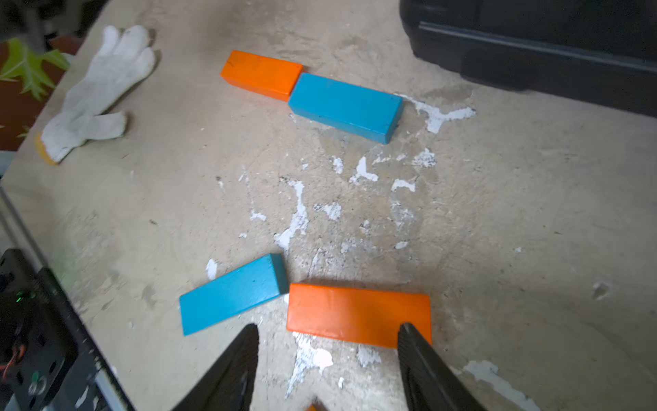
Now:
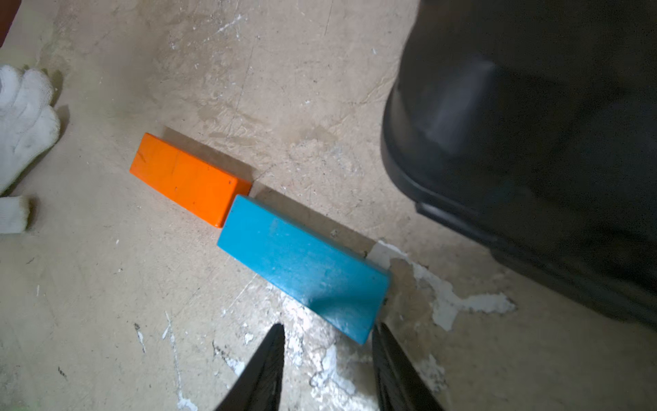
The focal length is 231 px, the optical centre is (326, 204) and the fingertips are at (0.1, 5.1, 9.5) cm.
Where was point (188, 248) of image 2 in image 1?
[260, 122]
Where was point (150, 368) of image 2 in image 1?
[228, 201]
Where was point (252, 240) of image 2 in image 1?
[313, 95]
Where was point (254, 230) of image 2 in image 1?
[315, 89]
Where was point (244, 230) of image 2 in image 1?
[308, 90]
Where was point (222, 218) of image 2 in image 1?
[291, 87]
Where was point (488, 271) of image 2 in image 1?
[461, 97]
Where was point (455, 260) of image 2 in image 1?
[441, 95]
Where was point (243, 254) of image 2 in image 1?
[308, 106]
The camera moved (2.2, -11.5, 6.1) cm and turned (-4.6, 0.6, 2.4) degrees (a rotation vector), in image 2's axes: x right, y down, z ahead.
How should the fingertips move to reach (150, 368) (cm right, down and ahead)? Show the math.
Match in image 1: (228, 201)
Lens distortion: small
With the camera's turn undone = (228, 201) rotated by (4.6, -0.6, -2.4) degrees = (224, 187)
Disparity in y = 187 - 368 = -181 px
Pixels from centre = 187 - 204 = -17 px
Depth = (focal length · move down - pixels from centre · move ahead) / disparity = (231 · (-11.5) - (-17) · 6.1) / (-181) = (-2656.5 - (-103.7)) / (-181) = -2552.8 / (-181) = 14.1 cm
Right of the camera ≈ -10.8 cm
Down from the camera ≈ 9.3 cm
From the fingertips = (right, down, depth) - fingertips = (-10.8, 9.3, 14.1) - (0.1, 5.1, 9.5) = (-10.9, 4.2, 4.6) cm
Would closing now pinch that exact spot? no
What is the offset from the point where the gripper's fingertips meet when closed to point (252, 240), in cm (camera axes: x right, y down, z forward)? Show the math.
Match in image 1: (313, 95)
Lens distortion: small, but non-square pixels can throw off triangulation
Estimated depth ≈ 12.0 cm
Right of the camera ≈ -3.8 cm
Down from the camera ≈ 1.7 cm
From the fingertips = (right, down, depth) - fingertips = (-3.8, 1.7, 12.0) - (0.1, 5.1, 9.5) = (-3.9, -3.4, 2.5) cm
Would closing now pinch that exact spot? no
